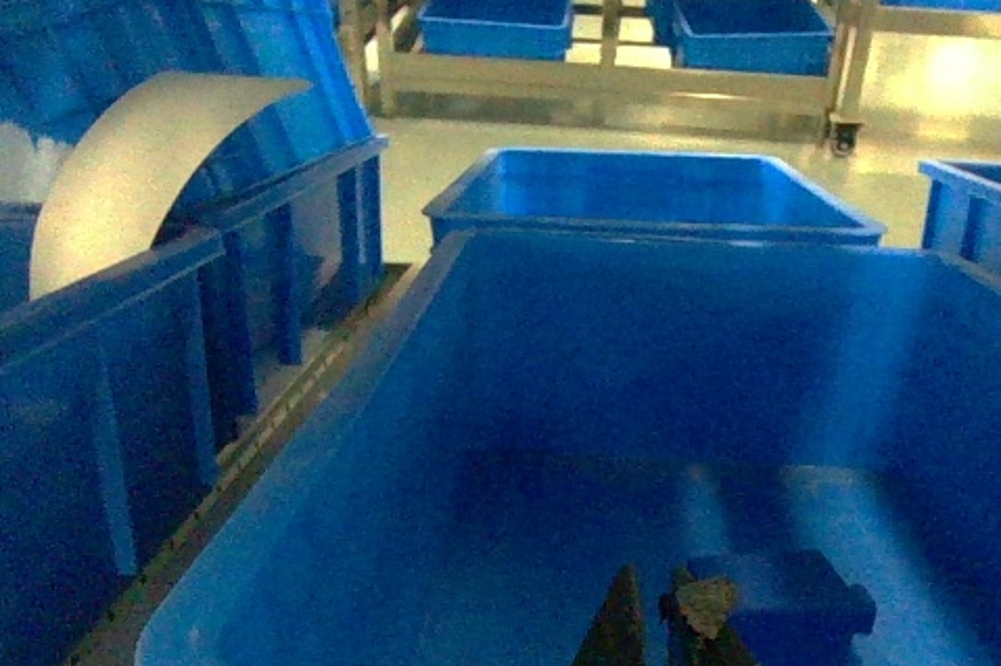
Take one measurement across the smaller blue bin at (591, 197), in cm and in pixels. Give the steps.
Physical size ≈ 33.2 cm
Opposite edges: (433, 198), (834, 196)
Size in pixels = √((834 - 433)² + (198 - 196)²) = 401 px
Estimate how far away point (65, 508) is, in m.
0.385
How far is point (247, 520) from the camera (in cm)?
21.3
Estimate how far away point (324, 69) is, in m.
0.825
